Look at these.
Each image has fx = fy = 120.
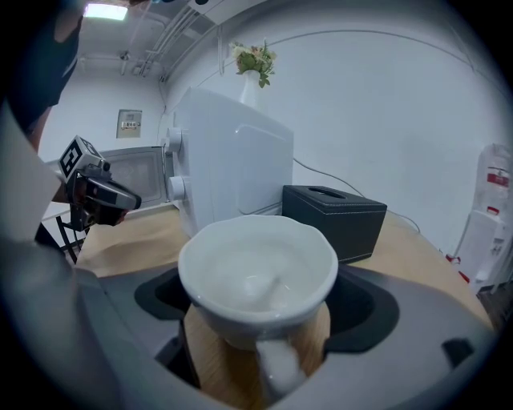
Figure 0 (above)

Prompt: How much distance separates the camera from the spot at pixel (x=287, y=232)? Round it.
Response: Approx. 12 centimetres.

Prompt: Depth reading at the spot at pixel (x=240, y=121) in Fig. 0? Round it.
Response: Approx. 18 centimetres.

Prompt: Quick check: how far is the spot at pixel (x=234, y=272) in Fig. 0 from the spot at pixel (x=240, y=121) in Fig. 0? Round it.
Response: Approx. 22 centimetres.

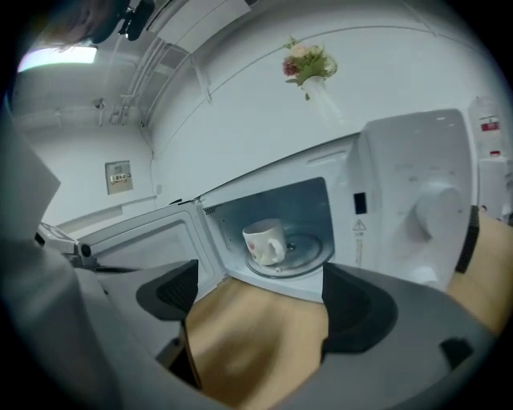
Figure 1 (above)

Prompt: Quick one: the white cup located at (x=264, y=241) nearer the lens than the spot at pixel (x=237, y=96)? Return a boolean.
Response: True

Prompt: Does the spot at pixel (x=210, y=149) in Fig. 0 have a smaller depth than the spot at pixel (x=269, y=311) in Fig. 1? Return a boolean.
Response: True

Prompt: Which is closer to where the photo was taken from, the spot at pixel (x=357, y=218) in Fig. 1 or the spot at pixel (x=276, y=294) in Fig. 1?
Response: The spot at pixel (x=357, y=218) in Fig. 1.

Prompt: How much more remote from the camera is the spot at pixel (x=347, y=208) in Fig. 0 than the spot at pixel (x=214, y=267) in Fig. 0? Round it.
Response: Approx. 3 centimetres.

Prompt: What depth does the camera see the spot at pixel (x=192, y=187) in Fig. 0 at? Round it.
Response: Approx. 15 centimetres.

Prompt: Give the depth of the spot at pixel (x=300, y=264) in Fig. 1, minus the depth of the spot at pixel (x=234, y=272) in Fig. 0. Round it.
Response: 13 centimetres.

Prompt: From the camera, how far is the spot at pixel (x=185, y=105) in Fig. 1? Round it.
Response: Approx. 121 centimetres.

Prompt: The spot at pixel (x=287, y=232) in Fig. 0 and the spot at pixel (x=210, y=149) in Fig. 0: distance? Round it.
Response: Approx. 15 centimetres.

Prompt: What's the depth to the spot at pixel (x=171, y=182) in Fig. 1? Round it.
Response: Approx. 167 centimetres.

